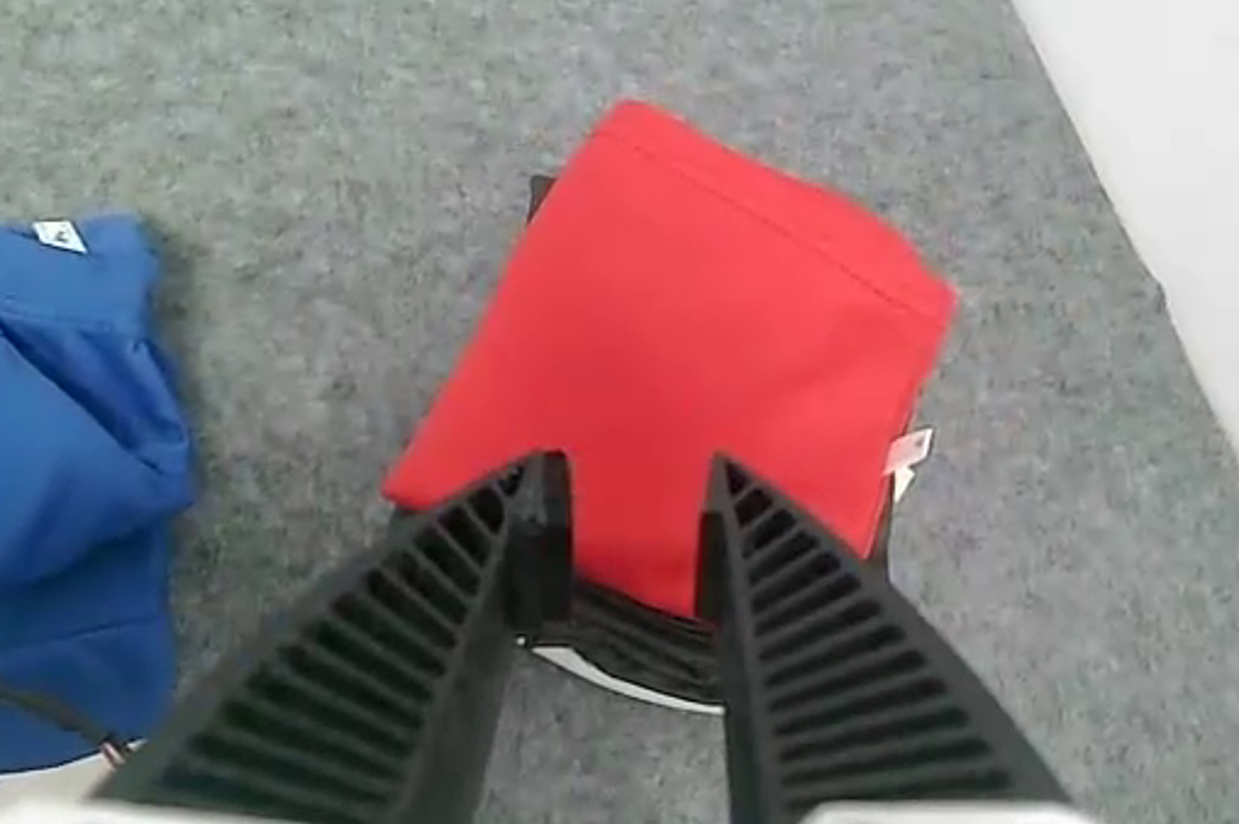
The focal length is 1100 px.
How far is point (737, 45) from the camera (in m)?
0.501
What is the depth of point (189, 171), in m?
0.387
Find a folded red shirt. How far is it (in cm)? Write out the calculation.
Position in the image: (674, 332)
Opposite edges: (498, 292), (882, 473)
Span in pixels = sqrt((882 - 498)^2 + (473 - 292)^2) = 425 px
Real span ≈ 13.4 cm
Distance = focal length * real span / span in pixels = 1100 * 13.4 / 425 = 34.7 cm
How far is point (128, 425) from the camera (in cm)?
33.0
